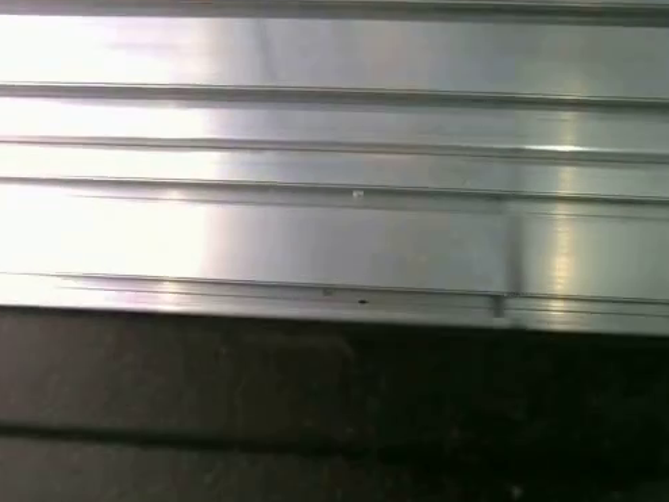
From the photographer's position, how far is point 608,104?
214mm

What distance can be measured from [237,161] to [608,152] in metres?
0.15

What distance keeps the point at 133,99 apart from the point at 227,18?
0.168 feet

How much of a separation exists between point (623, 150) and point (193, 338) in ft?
0.72

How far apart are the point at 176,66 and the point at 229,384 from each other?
21.7 centimetres

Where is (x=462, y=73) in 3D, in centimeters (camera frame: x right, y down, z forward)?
(5.2, -7.1, 21.9)

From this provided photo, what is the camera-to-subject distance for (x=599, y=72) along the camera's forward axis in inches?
8.49

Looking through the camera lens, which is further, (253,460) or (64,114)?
(64,114)

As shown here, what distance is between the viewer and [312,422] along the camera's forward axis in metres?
0.03

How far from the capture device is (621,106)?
0.21m

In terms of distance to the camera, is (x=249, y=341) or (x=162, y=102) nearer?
(x=249, y=341)

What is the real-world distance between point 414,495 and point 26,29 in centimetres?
26.0

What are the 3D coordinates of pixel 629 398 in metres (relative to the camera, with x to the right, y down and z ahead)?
(0.018, 0.009, 0.031)

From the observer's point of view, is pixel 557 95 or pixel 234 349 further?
pixel 557 95

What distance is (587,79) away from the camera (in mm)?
216

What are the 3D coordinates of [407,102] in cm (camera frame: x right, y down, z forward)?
(2.9, -6.0, 21.9)

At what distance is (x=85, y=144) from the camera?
221 mm

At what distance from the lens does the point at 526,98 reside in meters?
0.22

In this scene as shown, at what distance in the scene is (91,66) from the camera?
22.7 centimetres

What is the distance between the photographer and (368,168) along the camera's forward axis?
0.21m

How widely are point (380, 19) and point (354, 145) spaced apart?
5.3 cm
